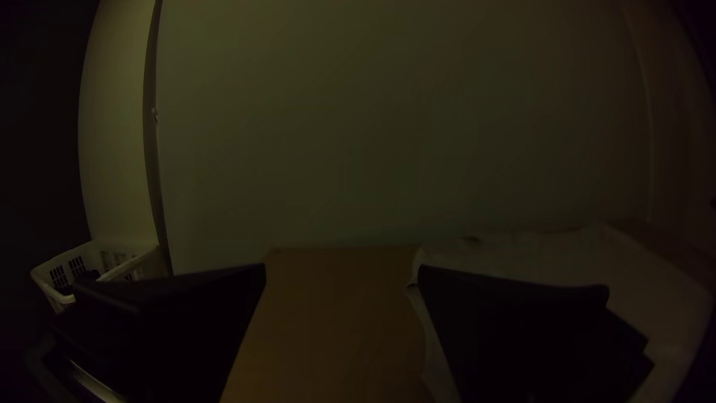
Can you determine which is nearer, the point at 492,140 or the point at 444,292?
the point at 444,292

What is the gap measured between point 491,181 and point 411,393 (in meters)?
0.53

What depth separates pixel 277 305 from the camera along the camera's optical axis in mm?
351

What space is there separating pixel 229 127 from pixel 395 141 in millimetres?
399

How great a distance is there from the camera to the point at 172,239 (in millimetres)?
662

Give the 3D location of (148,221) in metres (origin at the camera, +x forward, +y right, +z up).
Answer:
(0.667, -0.628, -0.055)

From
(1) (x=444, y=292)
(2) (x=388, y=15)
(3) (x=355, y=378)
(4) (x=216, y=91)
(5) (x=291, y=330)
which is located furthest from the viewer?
(4) (x=216, y=91)

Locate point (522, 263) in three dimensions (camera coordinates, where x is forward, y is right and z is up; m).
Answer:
(0.386, 0.336, -0.109)

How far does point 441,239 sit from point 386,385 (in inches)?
17.80

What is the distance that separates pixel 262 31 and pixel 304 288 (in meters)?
0.59

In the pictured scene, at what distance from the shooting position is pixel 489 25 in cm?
45.2

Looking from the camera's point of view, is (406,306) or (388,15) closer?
(406,306)

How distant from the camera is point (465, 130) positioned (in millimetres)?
528

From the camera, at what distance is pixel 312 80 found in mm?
534

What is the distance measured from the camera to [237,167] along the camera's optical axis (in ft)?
1.95

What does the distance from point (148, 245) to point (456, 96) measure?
1.00 metres

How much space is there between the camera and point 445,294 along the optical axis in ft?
0.27

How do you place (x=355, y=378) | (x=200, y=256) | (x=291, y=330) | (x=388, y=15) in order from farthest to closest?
(x=200, y=256)
(x=388, y=15)
(x=291, y=330)
(x=355, y=378)

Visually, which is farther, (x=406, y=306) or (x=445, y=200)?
(x=445, y=200)

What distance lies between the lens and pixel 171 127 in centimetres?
58.5

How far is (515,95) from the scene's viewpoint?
49.0cm

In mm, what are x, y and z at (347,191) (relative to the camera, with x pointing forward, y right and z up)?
(584, 14, 30)

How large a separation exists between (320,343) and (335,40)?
23.23 inches
